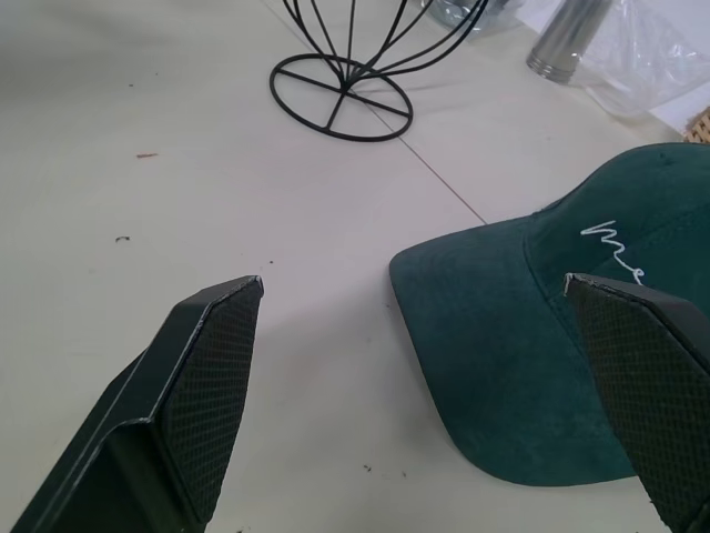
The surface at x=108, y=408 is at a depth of 0.059 m.
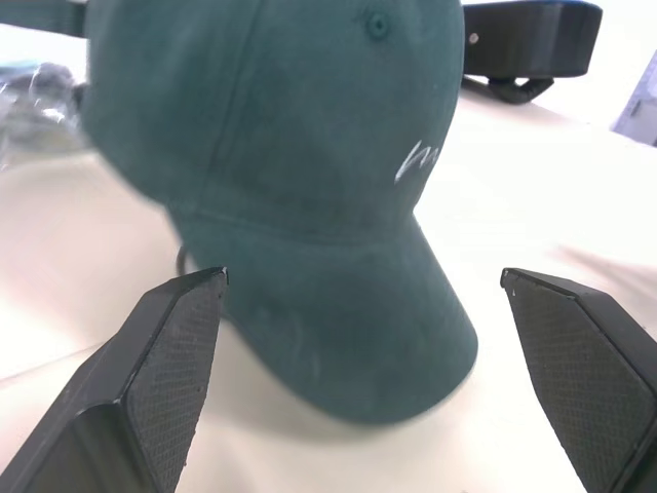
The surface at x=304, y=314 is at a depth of 0.153 m.
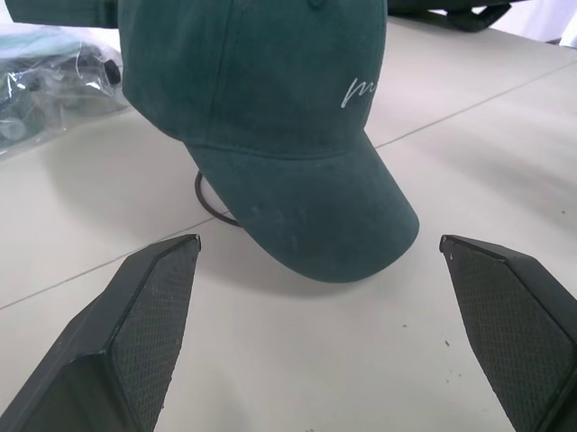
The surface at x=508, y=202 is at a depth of 0.292 m.
